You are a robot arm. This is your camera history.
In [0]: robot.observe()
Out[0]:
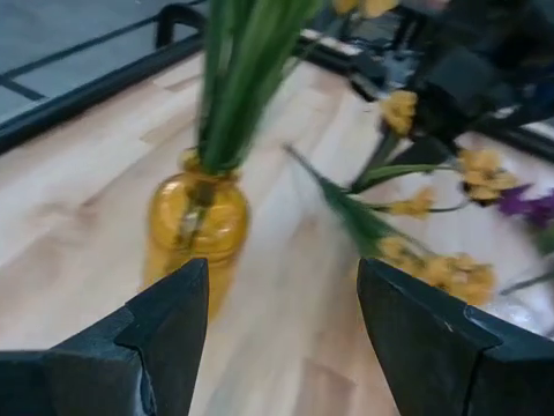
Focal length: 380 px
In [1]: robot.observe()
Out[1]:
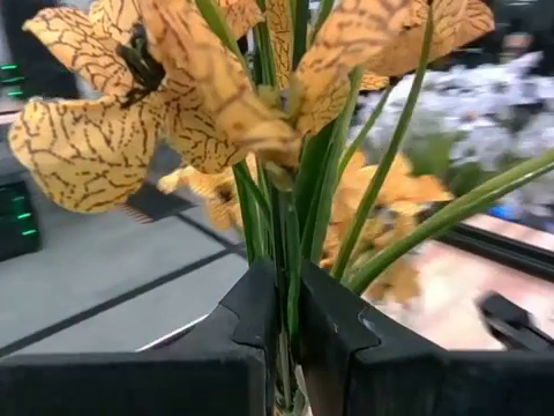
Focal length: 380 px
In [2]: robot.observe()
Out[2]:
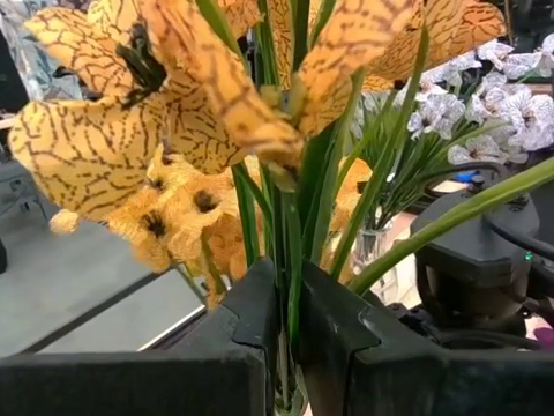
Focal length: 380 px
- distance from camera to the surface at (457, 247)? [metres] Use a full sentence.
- Along the camera's viewing axis, the surface at (457, 247) is 0.223 metres out.
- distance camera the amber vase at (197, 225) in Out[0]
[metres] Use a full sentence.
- The z-distance from the camera to the amber vase at (197, 225) in Out[0] is 0.205 metres.
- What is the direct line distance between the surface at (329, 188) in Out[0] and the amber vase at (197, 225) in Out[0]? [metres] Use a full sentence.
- The amber vase at (197, 225) in Out[0] lies at a distance from the surface at (329, 188) in Out[0] of about 0.239 metres.
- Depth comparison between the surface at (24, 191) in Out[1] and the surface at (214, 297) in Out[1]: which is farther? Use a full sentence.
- Comparing how far the surface at (24, 191) in Out[1] and the surface at (214, 297) in Out[1] are from the camera, the farther is the surface at (24, 191) in Out[1].
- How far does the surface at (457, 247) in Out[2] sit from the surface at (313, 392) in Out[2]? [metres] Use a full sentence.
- The direct distance between the surface at (313, 392) in Out[2] and the surface at (457, 247) in Out[2] works out to 0.173 metres.
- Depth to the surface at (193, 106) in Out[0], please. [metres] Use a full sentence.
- Measured from the camera, the surface at (193, 106) in Out[0] is 0.480 metres away.
